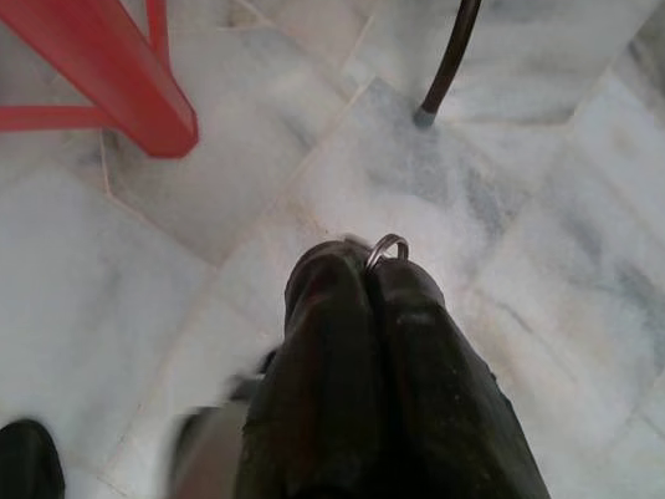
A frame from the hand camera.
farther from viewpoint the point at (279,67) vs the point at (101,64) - The point at (279,67).
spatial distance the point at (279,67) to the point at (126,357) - 42.8 cm.
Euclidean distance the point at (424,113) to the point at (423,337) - 66.4 cm.
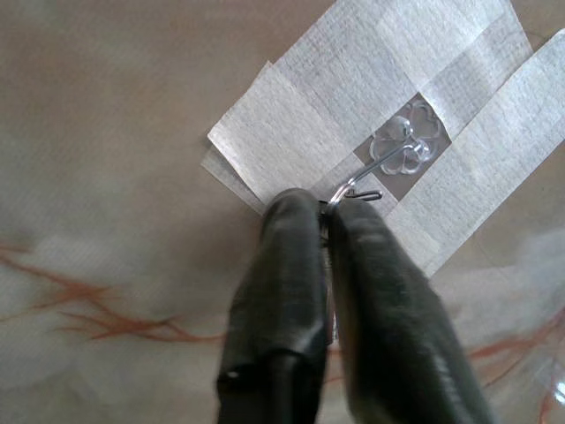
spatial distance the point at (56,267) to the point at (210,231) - 4.5 cm.
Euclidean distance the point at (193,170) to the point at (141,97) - 2.3 cm.
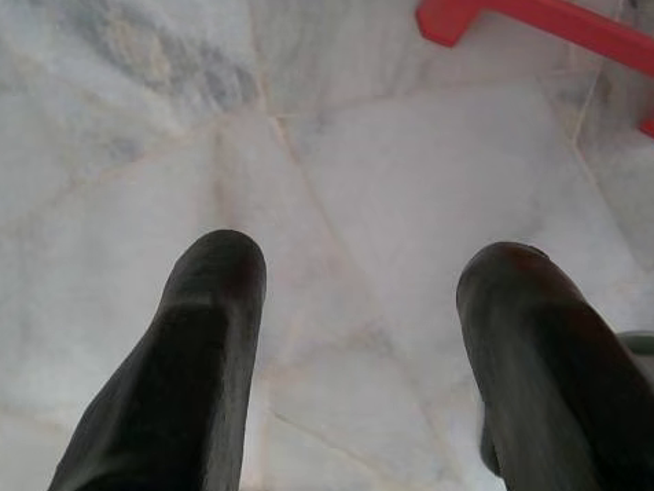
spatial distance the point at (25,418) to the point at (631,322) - 73.3 cm.
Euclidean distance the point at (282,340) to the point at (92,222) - 27.6 cm.
